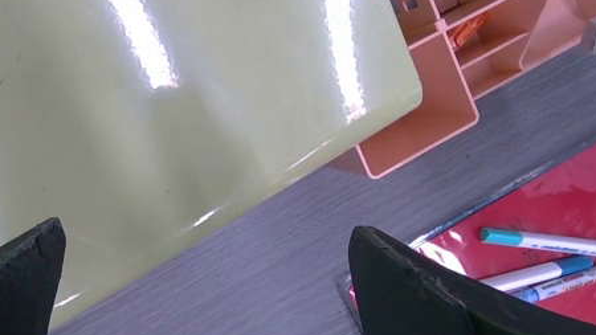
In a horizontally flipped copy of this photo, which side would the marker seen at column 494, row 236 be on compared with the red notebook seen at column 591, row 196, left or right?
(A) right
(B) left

A

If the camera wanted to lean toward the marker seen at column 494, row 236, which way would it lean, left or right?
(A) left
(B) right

B

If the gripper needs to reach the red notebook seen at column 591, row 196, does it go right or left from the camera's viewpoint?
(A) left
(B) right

B

